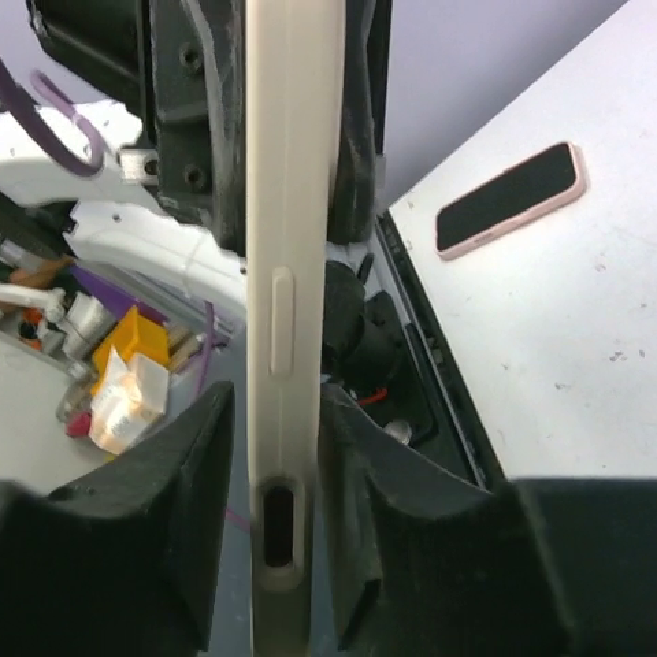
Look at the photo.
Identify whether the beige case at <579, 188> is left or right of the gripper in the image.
right
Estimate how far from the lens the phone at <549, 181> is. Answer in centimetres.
49.2
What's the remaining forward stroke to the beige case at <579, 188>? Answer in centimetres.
31.3
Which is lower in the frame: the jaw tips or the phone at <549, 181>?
the jaw tips
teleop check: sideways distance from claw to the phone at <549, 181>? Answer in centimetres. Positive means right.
24.5
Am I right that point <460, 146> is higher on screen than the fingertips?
yes
